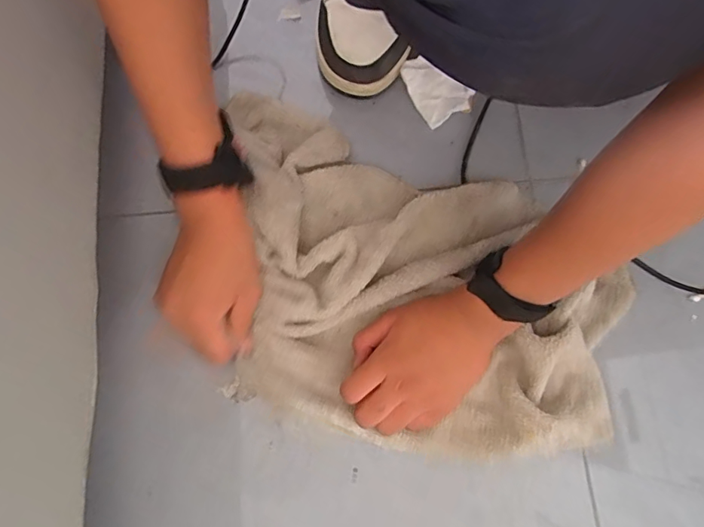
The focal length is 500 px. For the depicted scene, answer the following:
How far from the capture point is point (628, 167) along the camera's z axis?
0.911 ft

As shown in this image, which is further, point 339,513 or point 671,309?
point 671,309

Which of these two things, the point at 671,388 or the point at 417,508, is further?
the point at 671,388

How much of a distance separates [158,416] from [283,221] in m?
0.211

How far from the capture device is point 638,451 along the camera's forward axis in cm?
45.6

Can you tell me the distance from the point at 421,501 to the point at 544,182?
0.326 meters

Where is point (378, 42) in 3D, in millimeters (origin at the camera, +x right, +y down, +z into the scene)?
(26, -219, 492)

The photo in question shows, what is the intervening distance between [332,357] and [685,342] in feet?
1.106

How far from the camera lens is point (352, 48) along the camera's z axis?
491 millimetres

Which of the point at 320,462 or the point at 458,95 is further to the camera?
the point at 458,95

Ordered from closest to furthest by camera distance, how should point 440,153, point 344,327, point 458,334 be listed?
point 458,334
point 344,327
point 440,153

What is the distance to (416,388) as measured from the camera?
405mm

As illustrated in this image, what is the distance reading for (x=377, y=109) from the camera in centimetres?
53.0

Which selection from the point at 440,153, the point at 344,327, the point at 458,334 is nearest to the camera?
the point at 458,334

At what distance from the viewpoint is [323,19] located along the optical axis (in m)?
0.511

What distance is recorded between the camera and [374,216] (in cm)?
49.3

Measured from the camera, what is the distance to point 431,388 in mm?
406

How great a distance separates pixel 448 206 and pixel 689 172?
23.2 centimetres

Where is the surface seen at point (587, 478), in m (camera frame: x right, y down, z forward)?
(0.205, 0.187, 0.433)

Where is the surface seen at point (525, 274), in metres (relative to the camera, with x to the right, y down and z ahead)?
(0.125, 0.008, 0.359)

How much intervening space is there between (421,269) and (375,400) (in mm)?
125

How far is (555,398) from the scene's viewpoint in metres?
0.435

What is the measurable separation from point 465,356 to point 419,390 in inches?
1.91
